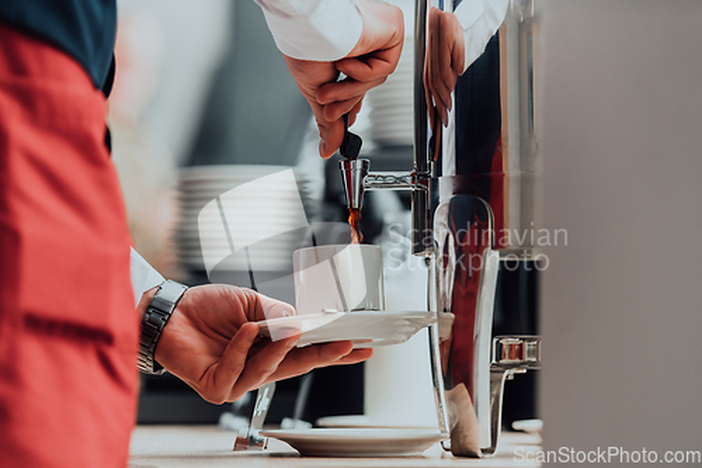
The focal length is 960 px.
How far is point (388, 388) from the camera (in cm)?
90.6
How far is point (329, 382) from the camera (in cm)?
111.2
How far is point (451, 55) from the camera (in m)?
0.707
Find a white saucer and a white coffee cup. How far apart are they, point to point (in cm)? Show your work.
White saucer: pixel (358, 442), depth ≈ 72.9 cm
White coffee cup: pixel (339, 278), depth ≈ 74.8 cm
Gap across the image ≈ 12.4 cm
Depth gap = 74.8 - 72.9 = 1.9 cm
Distance = sqrt(gap across the image^2 + depth gap^2) = sqrt(12.4^2 + 1.9^2) = 12.5 cm
